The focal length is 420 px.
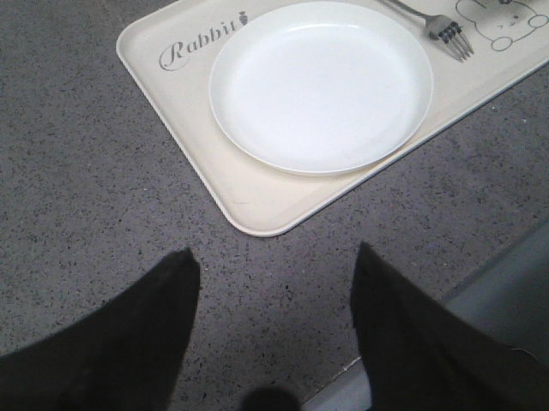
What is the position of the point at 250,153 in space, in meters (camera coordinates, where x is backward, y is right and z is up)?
(-0.325, -0.019, 0.025)

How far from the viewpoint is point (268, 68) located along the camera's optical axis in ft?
1.250

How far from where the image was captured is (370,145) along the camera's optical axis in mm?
334

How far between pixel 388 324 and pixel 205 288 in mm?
216

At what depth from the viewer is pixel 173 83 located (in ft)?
1.262

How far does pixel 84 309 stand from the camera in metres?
0.294

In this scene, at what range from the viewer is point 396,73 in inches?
14.38

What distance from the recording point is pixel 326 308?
28.2 centimetres

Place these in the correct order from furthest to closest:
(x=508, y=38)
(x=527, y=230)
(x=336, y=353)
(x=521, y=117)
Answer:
(x=508, y=38) → (x=521, y=117) → (x=527, y=230) → (x=336, y=353)

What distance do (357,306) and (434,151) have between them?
0.247 metres

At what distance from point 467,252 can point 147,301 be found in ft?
0.858

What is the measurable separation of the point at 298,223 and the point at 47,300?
186 millimetres

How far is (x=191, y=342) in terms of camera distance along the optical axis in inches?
10.88

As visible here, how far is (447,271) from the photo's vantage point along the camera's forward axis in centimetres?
28.8

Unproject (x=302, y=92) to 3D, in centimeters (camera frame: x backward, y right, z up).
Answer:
(-36.6, 2.4, 8.2)

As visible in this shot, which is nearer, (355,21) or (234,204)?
(234,204)

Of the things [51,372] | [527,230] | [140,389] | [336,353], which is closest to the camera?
[51,372]

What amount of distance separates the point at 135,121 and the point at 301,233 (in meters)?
0.179

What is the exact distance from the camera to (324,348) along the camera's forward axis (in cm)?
27.0

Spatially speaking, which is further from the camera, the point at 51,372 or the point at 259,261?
the point at 259,261

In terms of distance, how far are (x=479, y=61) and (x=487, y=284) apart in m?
0.199

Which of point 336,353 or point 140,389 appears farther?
point 336,353

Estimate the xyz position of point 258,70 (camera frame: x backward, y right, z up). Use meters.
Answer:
(-0.381, -0.015, 0.105)
